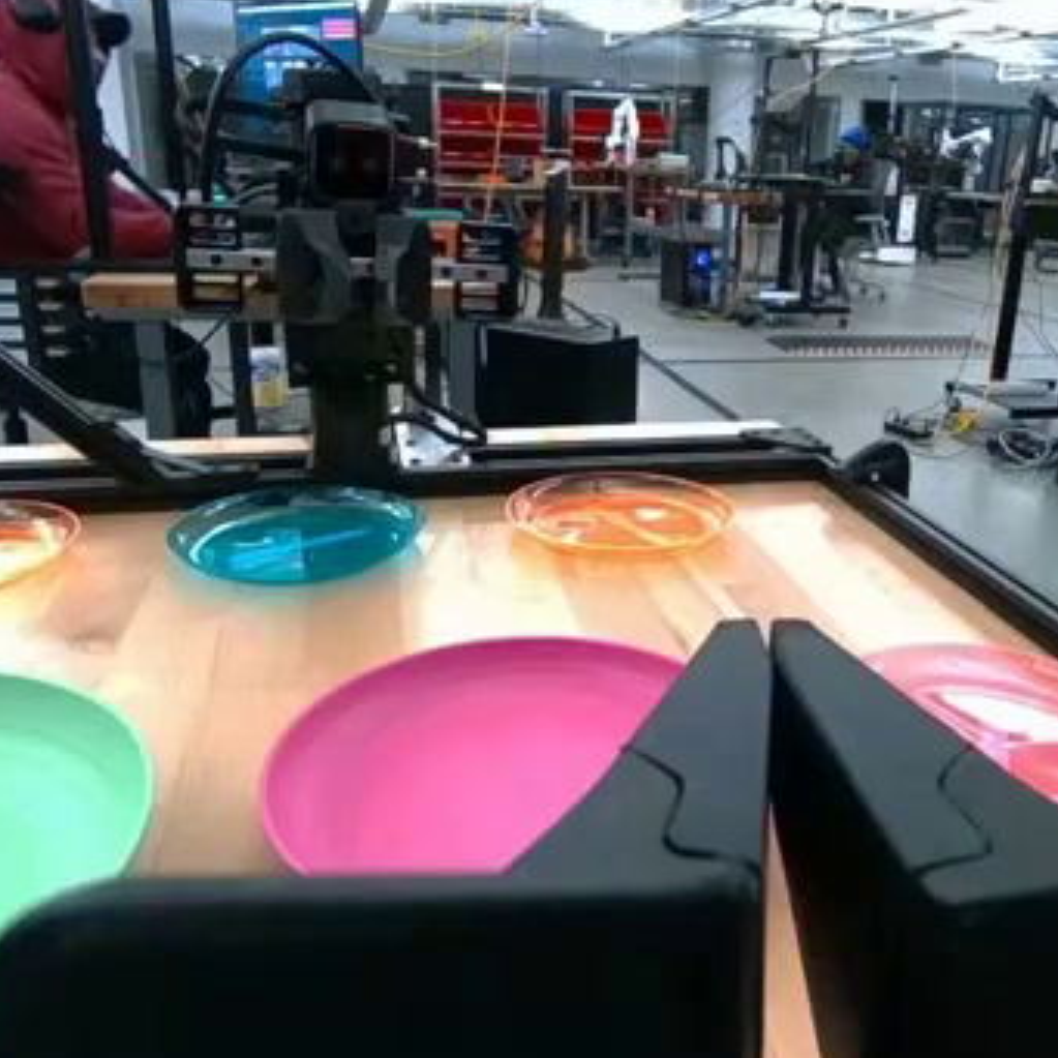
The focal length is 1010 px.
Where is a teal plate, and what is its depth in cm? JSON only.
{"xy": [277, 535], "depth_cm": 63.1}
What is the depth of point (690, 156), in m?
4.952
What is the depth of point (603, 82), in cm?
478.8
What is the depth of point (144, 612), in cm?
54.3
